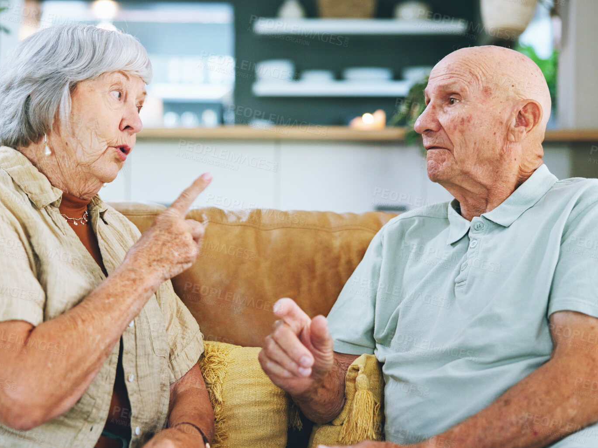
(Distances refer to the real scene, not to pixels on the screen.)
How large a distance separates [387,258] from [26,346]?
80 cm

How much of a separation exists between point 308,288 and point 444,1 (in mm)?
4451

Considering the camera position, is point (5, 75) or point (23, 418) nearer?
point (23, 418)

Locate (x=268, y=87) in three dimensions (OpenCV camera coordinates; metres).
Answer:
(-0.25, -1.12, 4.62)

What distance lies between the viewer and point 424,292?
1.21m

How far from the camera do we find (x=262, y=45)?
16.4ft

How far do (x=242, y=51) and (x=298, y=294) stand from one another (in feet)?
13.0

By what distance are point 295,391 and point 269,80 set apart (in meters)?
3.89

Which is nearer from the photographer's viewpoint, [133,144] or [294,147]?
[133,144]

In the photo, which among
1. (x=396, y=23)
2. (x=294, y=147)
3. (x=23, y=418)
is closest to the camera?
(x=23, y=418)

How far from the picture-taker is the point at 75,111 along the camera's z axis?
1.07 meters

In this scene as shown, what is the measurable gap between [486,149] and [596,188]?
22cm

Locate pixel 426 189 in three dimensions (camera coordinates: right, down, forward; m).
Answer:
(0.68, -0.18, 3.07)

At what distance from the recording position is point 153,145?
295 centimetres

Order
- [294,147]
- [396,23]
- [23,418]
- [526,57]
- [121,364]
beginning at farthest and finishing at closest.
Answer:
1. [396,23]
2. [294,147]
3. [526,57]
4. [121,364]
5. [23,418]

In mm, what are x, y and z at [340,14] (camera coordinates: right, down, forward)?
(324, -1665, 4521)

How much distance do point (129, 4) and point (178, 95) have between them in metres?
0.91

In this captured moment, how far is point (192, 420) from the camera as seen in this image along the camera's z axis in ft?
3.45

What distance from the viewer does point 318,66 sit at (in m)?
5.13

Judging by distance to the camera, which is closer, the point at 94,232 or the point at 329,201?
the point at 94,232

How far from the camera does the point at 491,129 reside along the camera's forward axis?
1.20 meters

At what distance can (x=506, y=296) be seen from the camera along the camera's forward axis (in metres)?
1.06

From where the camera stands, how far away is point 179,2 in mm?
4958
